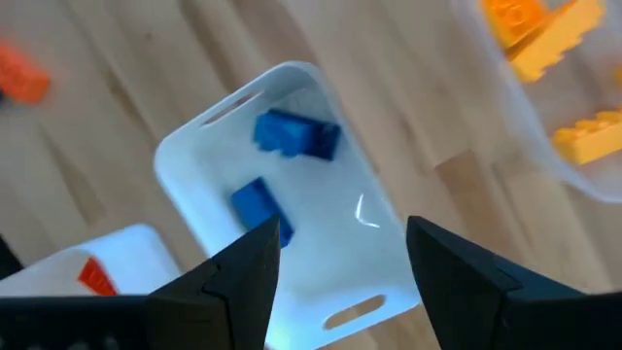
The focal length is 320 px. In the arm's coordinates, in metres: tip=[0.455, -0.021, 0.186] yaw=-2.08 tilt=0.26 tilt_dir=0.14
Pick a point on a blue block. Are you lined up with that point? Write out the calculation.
Blue block: pixel (254, 202)
Spot straight below the gripper: (359, 166)
Gap right in the picture ≈ -0.089 m
Gap up in the picture ≈ -0.030 m
Picture right, in the arm's axes = (cos(yaw), sin(yaw)) = (cos(-2.08), sin(-2.08)) = (-0.487, -0.873)
Picture up, in the arm's axes = (-sin(yaw), cos(yaw)) = (0.873, -0.487)
Move = gap right × picture right + gap up × picture up = -0.089 × (-0.487, -0.873) + (-0.030) × (0.873, -0.487) = (0.017, 0.092) m
Target = tip + move = (0.455, -0.021) + (0.017, 0.092) = (0.472, 0.071) m
Distance to move = √(0.017² + 0.092²) = 0.094 m
Lined up (within 0.02 m)? 0.094 ≥ 0.02, so no
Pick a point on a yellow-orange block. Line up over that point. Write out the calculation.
Yellow-orange block: pixel (584, 142)
Spot straight below the gripper: (359, 166)
Gap right in the picture ≈ 0.170 m
Gap up in the picture ≈ 0.025 m
Picture right, in the arm's axes = (cos(yaw), sin(yaw)) = (cos(-2.08), sin(-2.08)) = (-0.487, -0.873)
Picture up, in the arm's axes = (-sin(yaw), cos(yaw)) = (0.873, -0.487)
Move = gap right × picture right + gap up × picture up = 0.170 × (-0.487, -0.873) + 0.025 × (0.873, -0.487) = (-0.061, -0.161) m
Target = tip + move = (0.455, -0.021) + (-0.061, -0.161) = (0.394, -0.182) m
Distance to move = √((-0.061)² + (-0.161)²) = 0.172 m
Already lined up (within 0.02 m)? 0.172 ≥ 0.02, so no
